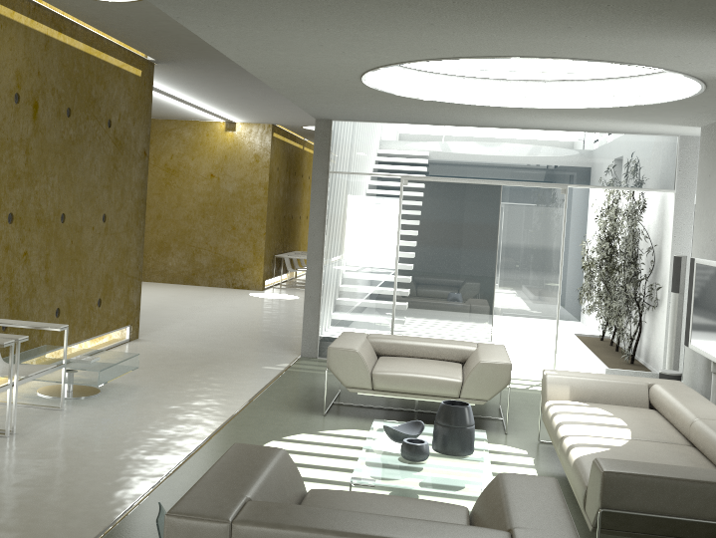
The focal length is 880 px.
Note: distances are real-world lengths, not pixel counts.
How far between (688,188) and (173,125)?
10.8 meters

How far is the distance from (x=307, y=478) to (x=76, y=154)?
4.39 meters

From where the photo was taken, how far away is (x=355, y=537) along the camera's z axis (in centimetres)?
309

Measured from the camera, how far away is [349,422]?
7122 millimetres

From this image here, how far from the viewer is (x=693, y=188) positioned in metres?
9.52

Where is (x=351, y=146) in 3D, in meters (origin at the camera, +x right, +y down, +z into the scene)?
(-0.08, -1.37, 9.88)

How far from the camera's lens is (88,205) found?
28.7 ft

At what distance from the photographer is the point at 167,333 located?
11.1m

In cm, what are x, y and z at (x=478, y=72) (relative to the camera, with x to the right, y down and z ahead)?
(106, -173, 777)

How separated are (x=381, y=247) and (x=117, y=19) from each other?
12.5 ft

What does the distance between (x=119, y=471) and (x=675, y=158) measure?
267 inches

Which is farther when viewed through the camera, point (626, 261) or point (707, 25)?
point (626, 261)

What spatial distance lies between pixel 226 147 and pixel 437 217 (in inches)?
334

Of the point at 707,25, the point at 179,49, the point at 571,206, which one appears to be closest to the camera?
the point at 707,25

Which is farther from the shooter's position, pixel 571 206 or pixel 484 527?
pixel 571 206

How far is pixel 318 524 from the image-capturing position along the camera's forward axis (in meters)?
3.15

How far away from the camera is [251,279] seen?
1739cm

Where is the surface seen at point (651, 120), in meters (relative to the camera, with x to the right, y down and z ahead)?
(2.71, -1.38, 8.31)

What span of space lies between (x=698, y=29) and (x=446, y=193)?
535 cm

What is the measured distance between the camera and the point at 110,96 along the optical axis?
29.7ft

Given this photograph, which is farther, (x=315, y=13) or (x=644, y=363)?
(x=644, y=363)

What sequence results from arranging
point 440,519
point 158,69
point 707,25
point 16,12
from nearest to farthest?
1. point 440,519
2. point 707,25
3. point 16,12
4. point 158,69

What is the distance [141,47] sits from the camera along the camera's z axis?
9252mm
